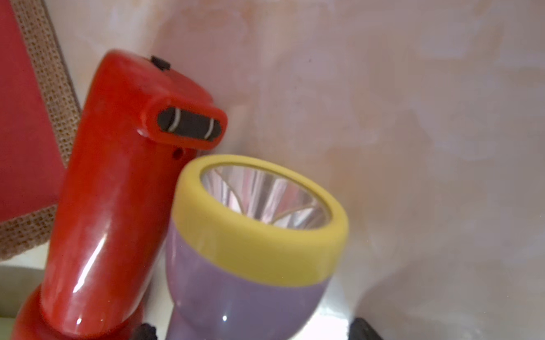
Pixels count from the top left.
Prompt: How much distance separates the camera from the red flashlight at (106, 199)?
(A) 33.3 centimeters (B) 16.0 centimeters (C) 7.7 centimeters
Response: C

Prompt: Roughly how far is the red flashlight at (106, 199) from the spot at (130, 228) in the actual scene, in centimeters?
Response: 1.1 centimeters

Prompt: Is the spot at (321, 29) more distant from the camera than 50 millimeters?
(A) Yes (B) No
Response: A

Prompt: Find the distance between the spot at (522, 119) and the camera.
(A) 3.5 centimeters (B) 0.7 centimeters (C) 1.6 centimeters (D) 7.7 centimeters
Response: D

